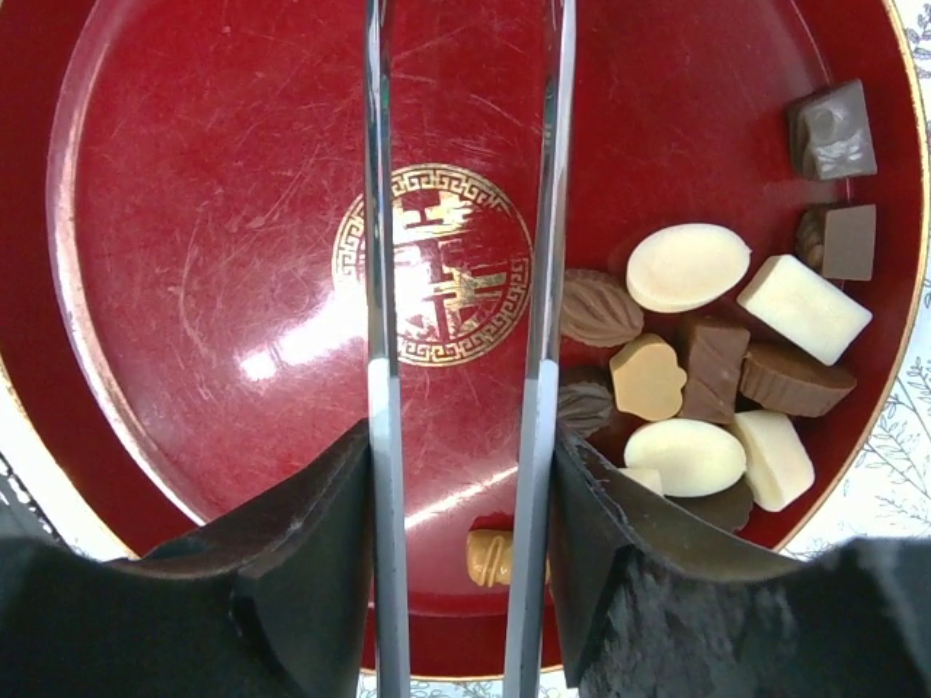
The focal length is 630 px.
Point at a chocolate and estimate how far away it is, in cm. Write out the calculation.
Position in the image: (800, 386)
Endpoints: (744, 369), (845, 394)
Size in the image = sqrt((845 - 744)^2 + (394 - 369)^2) = 104 px
Physical size: about 3.2 cm
Depth = focal length * physical size / size in the image = 630 * 3.2 / 104 = 19.4 cm
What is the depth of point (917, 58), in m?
0.198
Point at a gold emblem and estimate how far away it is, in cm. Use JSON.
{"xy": [457, 221], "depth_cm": 21.5}
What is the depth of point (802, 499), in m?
0.210
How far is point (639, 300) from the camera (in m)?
0.202
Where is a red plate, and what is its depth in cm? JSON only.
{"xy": [166, 202], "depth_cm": 22.1}
